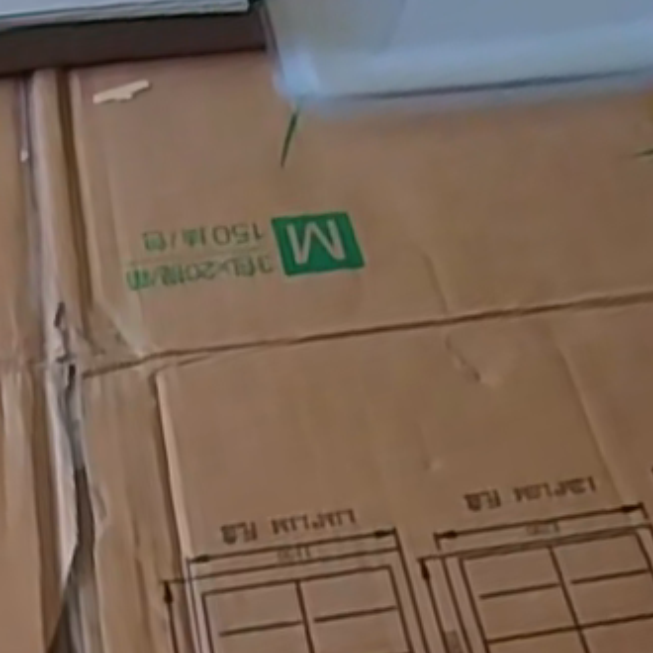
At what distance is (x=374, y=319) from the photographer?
0.471 meters

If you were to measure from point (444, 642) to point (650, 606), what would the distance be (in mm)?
72

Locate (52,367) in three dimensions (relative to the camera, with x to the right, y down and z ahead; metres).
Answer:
(-0.105, 0.016, 0.447)

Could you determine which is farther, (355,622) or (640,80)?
(640,80)

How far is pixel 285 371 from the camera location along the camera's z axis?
1.485ft

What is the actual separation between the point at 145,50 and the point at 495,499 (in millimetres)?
282

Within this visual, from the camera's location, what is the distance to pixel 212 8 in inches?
21.83

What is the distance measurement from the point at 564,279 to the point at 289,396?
0.130 metres

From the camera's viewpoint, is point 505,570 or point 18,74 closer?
point 505,570

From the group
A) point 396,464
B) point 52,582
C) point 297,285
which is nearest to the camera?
point 52,582

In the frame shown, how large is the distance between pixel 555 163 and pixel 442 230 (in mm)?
68

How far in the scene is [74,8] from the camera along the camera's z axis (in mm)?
557

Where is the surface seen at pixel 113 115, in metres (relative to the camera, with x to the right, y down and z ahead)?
(-0.099, -0.098, 0.541)

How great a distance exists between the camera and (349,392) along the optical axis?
44.8 centimetres

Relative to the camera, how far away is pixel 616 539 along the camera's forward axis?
0.423m

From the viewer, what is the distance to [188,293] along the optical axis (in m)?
0.474

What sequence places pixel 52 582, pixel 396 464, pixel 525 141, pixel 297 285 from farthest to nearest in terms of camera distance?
pixel 525 141, pixel 297 285, pixel 396 464, pixel 52 582

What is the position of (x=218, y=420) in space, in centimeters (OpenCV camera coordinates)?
(-4.0, 3.5, 43.7)

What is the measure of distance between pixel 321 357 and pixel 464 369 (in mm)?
55

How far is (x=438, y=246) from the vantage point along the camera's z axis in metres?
0.499

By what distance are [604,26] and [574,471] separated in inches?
10.30

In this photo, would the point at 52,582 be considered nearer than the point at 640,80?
Yes

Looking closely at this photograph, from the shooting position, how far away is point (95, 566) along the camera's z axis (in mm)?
398
